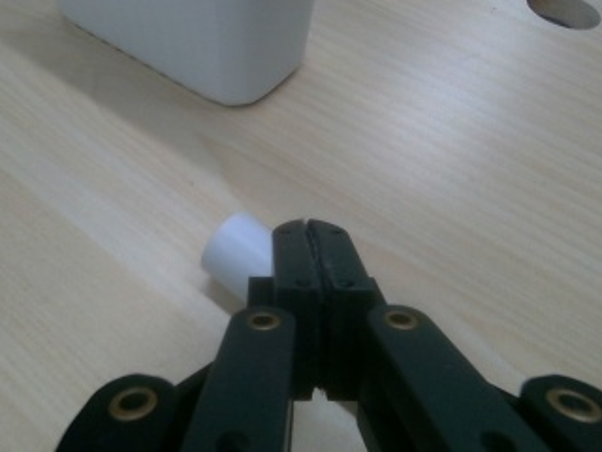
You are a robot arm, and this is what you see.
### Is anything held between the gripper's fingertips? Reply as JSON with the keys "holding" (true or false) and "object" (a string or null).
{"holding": false, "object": null}

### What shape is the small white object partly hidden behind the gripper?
It looks like a cylinder with a rounded outline.

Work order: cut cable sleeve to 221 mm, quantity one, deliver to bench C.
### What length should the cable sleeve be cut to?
221 mm

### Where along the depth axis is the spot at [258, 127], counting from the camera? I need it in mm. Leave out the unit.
204

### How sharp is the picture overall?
Slightly soft and grainy

